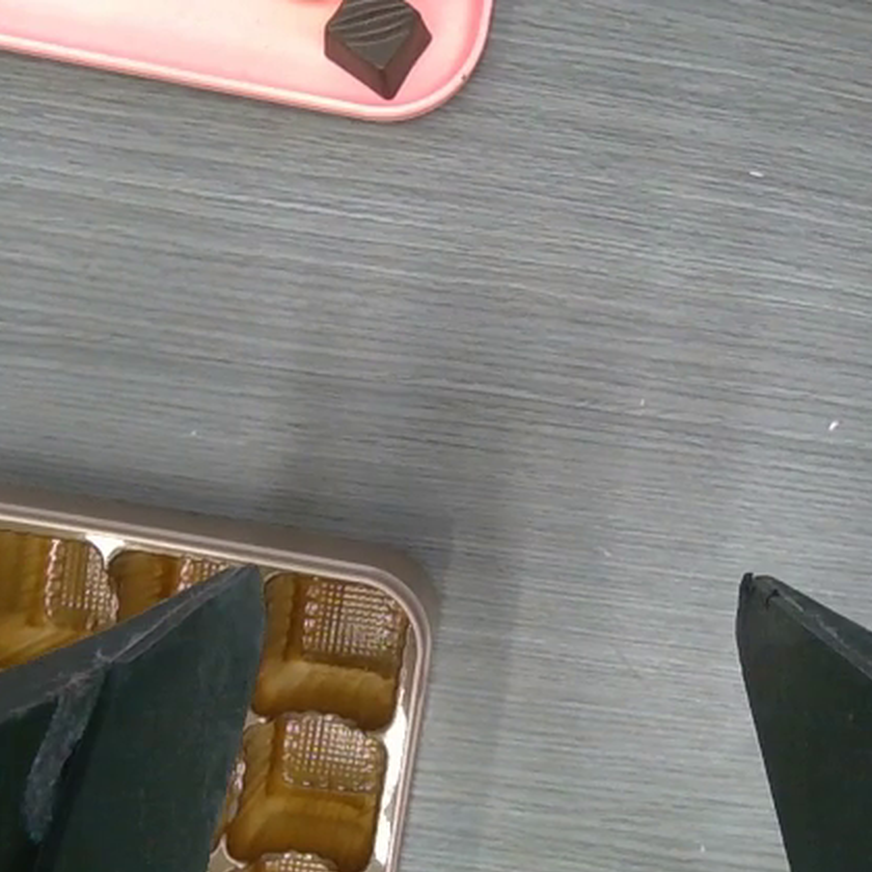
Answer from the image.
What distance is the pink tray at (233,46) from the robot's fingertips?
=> Distance is 8.6 inches.
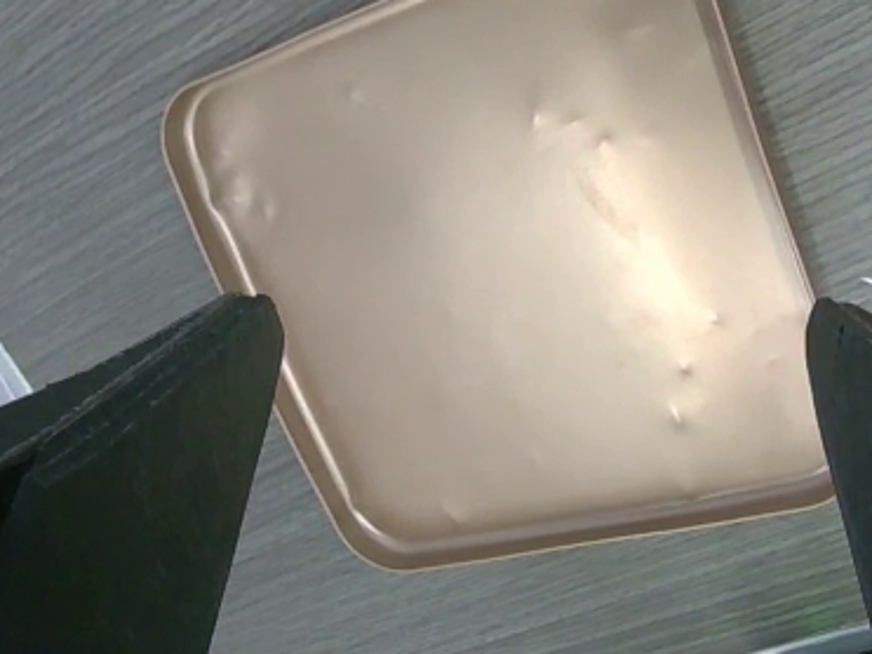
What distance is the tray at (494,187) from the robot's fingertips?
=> Distance is 5.4 inches.
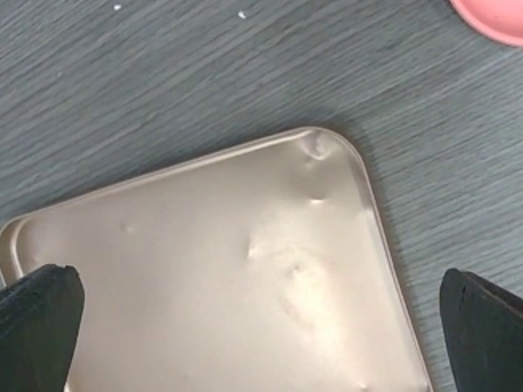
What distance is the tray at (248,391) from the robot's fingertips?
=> Distance is 6.6 inches.
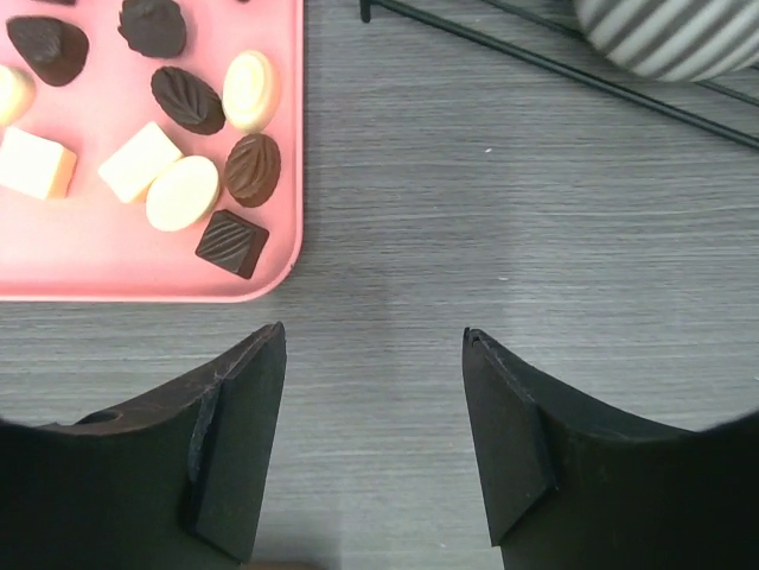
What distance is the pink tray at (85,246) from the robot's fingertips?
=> Distance is 6.7 inches.
